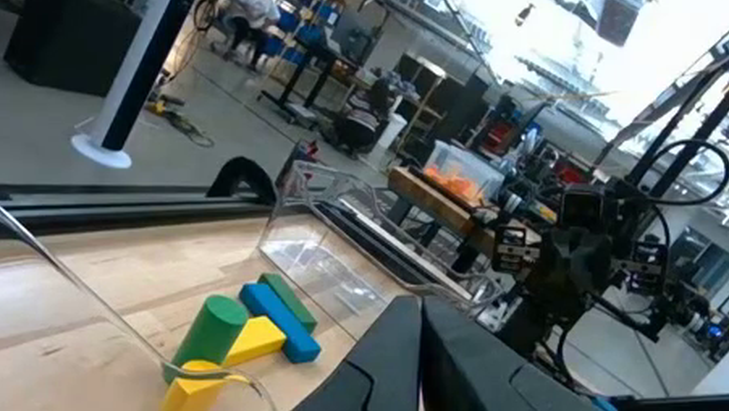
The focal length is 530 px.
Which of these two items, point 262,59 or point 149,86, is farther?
point 262,59

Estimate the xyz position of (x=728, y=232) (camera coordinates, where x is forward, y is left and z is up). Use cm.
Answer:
(397.6, -282.9, -20.8)

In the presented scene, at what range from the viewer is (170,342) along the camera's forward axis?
36.3cm

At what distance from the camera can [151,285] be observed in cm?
41.1

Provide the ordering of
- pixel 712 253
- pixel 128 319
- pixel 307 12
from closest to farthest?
pixel 128 319 → pixel 712 253 → pixel 307 12

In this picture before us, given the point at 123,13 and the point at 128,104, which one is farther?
the point at 123,13

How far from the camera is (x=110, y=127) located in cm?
274.1

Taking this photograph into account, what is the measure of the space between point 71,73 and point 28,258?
327.8 centimetres

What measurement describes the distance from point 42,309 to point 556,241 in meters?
0.480

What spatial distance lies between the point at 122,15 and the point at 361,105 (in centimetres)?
206.8

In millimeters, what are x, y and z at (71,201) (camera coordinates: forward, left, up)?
(436, 242, 3)

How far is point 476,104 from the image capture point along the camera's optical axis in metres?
4.476

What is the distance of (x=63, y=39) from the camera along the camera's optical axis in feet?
9.883

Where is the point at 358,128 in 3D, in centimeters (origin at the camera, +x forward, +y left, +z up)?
(466.9, 5.6, 67.1)

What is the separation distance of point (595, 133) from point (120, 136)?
11.008 feet

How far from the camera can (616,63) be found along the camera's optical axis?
4.121 metres

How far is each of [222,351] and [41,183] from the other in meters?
2.261

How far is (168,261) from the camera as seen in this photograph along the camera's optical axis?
45.6 cm

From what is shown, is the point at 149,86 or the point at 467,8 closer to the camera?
the point at 149,86

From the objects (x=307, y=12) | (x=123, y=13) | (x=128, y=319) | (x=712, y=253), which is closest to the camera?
(x=128, y=319)

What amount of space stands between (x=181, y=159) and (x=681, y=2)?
12.146ft

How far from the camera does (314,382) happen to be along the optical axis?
41.9 centimetres

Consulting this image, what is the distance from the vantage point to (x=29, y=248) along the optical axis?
0.368m
